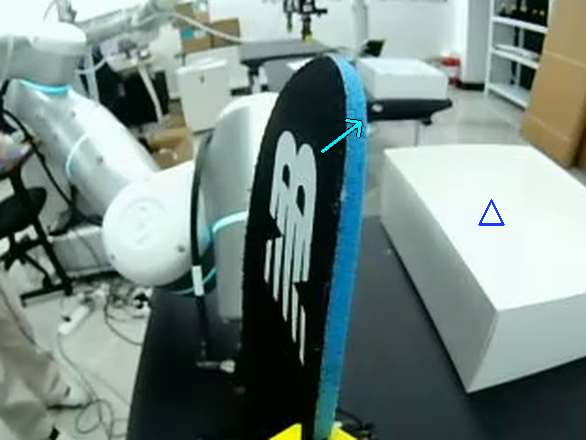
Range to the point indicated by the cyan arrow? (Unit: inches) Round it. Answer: 4in
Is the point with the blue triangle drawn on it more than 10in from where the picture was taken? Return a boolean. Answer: true
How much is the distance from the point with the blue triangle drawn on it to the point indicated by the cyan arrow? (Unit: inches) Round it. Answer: 17in
